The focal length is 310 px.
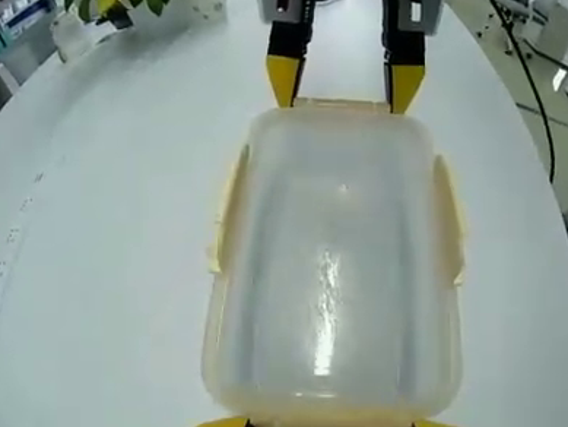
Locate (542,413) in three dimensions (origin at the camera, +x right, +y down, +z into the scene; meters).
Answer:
(0.179, 0.131, 0.123)

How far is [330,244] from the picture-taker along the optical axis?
19.5cm

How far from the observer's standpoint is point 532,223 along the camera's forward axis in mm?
209

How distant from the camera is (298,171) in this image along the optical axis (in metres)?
0.225

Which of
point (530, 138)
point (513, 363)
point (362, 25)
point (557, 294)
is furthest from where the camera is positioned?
point (362, 25)

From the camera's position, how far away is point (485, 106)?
0.302 meters

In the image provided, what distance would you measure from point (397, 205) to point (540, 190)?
174mm

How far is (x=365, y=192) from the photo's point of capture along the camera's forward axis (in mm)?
213

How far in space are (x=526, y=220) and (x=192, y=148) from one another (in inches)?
12.36

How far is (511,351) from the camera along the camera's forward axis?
154mm

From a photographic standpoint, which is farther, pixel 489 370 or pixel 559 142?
pixel 559 142

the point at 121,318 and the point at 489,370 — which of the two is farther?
the point at 121,318

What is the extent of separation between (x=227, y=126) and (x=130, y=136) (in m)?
0.120

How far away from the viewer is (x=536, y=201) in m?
0.222

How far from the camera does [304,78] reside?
0.337 meters

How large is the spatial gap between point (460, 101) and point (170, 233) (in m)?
0.333

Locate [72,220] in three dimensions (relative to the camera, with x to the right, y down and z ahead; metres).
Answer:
(-0.218, -0.006, 0.264)

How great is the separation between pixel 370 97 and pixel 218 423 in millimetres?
317

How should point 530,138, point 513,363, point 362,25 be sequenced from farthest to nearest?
point 362,25
point 530,138
point 513,363

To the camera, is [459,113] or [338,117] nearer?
[338,117]

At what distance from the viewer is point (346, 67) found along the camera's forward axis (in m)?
0.346

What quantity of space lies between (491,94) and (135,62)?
546 millimetres

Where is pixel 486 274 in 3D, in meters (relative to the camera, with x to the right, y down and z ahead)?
(0.148, 0.039, 0.188)
